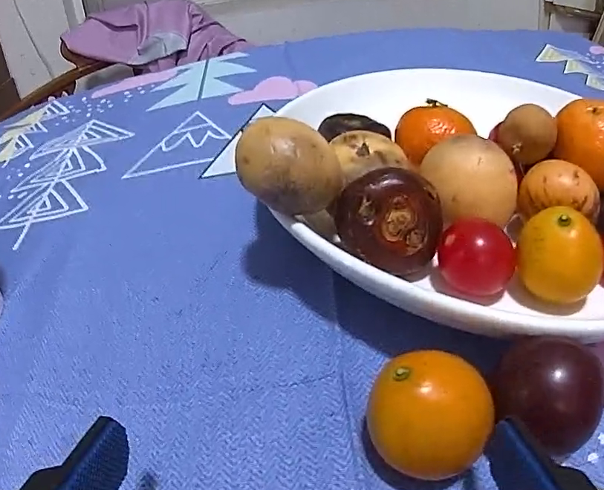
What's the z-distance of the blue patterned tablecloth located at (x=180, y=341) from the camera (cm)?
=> 18.0 centimeters.
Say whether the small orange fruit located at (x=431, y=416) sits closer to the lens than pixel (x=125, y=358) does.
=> Yes.
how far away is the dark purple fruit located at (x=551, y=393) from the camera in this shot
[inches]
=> 4.3 inches.
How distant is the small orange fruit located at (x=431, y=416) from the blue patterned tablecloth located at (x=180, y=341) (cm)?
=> 11.0 centimeters.
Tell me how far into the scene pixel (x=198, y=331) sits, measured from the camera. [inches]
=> 7.2 inches.
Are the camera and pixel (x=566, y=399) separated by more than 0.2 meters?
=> No.
